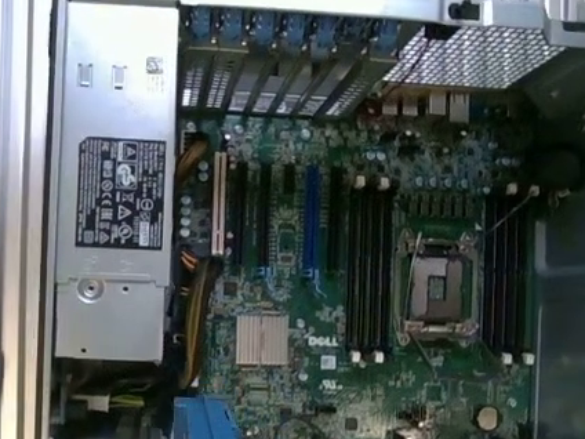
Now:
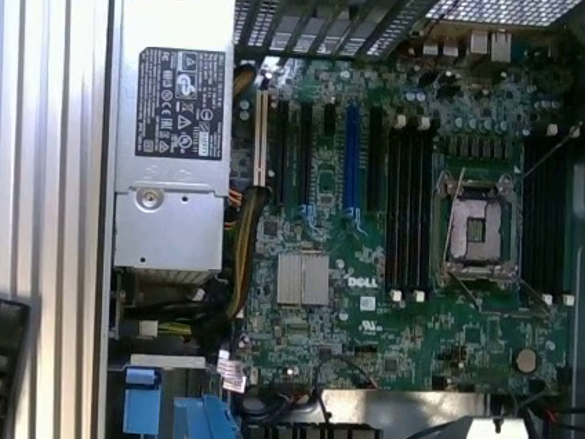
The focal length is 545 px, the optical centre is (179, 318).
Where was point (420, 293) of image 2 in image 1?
[379, 354]
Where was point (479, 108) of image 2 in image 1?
[440, 165]
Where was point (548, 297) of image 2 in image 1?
[508, 356]
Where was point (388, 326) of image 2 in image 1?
[349, 385]
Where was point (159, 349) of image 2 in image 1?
[104, 434]
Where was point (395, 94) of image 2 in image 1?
[355, 152]
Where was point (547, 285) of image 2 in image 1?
[508, 342]
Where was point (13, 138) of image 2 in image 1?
out of view
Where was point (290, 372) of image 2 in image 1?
[250, 432]
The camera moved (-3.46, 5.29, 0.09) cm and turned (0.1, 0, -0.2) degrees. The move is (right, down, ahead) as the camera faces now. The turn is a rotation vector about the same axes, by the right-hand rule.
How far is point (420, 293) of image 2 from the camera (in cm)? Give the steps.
Same point in image 1: (379, 354)
Lens distortion: small
Corrected for the turn = (379, 354) rotated by (-0.1, 0, 0.2) degrees = (379, 356)
Disparity in y = 356 − 293 = 63 px
Pixels from centre = 356 − 318 = 38 px
Depth = (focal length × move down − pixels from centre × move ahead) ÷ disparity = (545 × 5.29 − 38 × 0.09) ÷ 63 = (2883.05 − 3.42) ÷ 63 = 2879.63 ÷ 63 = 45.7 cm
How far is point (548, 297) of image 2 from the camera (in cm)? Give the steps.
Same point in image 1: (508, 356)
Lens distortion: small
Corrected for the turn = (508, 356) rotated by (-0.1, 0, 0.2) degrees = (508, 358)
Disparity in y = 358 − 297 = 61 px
Pixels from centre = 358 − 318 = 40 px
Depth = (focal length × move down − pixels from centre × move ahead) ÷ disparity = (545 × 5.29 − 40 × 0.09) ÷ 61 = (2883.05 − 3.6) ÷ 61 = 2879.45 ÷ 61 = 47.2 cm
